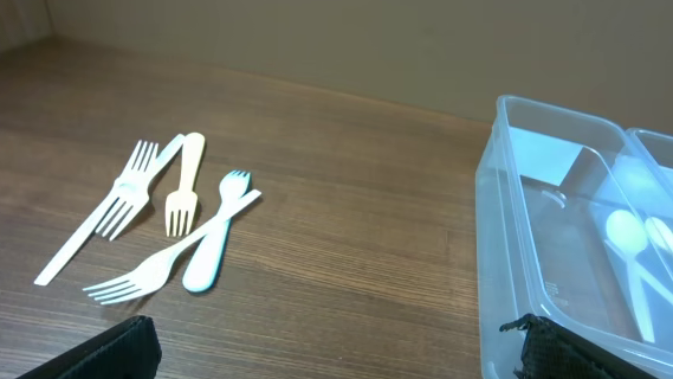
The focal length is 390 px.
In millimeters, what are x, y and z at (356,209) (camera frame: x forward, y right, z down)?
(385, 20, 20)

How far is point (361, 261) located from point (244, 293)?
101 millimetres

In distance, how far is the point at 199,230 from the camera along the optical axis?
32.7 centimetres

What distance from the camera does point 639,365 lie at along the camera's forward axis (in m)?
0.179

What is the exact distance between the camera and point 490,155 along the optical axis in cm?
40.4

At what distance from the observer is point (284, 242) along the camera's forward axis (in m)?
0.334

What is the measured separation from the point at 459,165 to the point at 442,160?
0.070 ft

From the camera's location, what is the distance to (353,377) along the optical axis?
24.7 centimetres

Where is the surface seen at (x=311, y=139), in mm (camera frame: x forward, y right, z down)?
(482, -31, -62)

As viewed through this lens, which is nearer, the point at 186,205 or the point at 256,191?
the point at 186,205

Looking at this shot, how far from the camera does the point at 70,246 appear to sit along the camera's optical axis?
29.6 cm

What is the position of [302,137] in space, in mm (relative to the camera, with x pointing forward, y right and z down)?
(481, -43, -64)

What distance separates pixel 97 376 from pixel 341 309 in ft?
0.744

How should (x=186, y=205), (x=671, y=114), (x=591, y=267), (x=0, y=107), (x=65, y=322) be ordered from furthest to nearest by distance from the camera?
(x=671, y=114) > (x=0, y=107) > (x=591, y=267) > (x=186, y=205) > (x=65, y=322)

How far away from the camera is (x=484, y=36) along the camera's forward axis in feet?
1.750

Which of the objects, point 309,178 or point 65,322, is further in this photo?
point 309,178

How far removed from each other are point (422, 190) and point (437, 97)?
0.229m

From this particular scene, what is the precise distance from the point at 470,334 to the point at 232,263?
0.631 ft

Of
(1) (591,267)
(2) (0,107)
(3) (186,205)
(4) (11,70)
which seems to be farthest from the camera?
(4) (11,70)

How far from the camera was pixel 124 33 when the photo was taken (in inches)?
24.47

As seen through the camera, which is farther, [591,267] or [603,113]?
[603,113]

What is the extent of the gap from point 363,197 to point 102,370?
338 millimetres

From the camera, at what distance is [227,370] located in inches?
9.41
